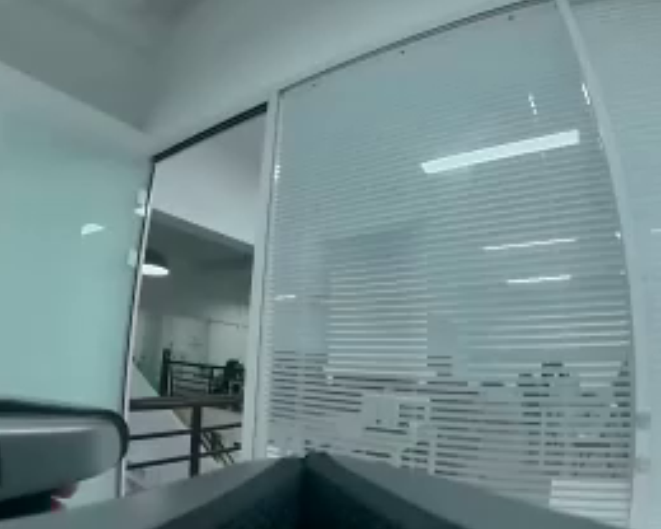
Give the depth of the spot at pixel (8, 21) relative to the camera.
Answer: Roughly 1.290m.
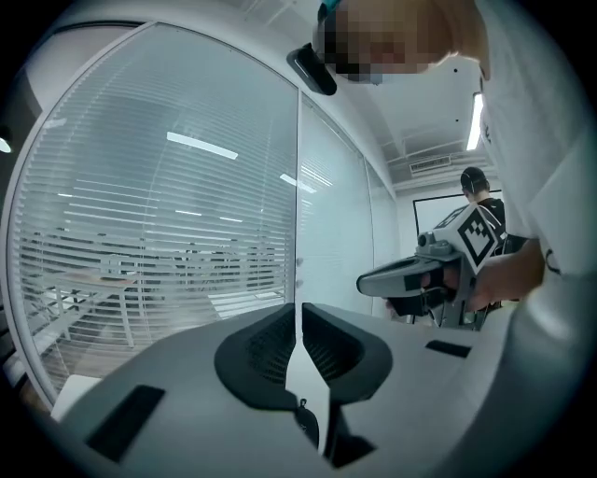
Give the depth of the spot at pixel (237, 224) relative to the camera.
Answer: Roughly 0.431m.
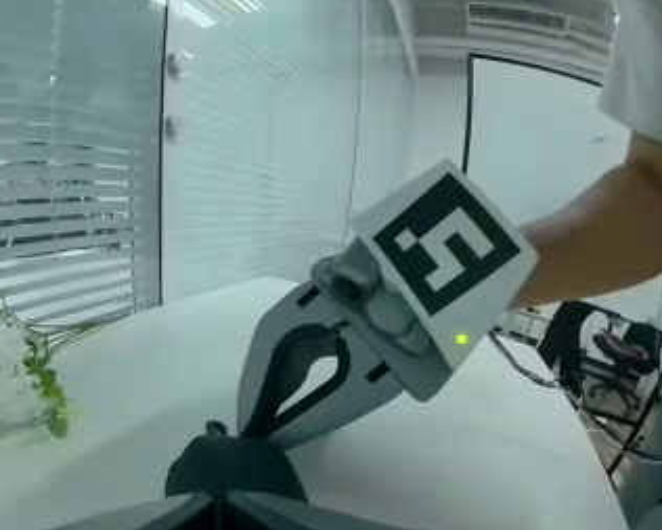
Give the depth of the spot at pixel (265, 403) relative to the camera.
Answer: Roughly 0.186m.
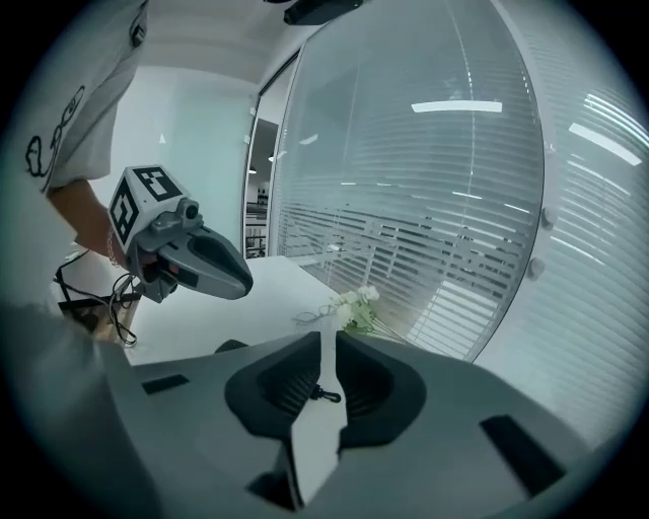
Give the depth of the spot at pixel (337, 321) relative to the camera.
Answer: Roughly 0.318m.
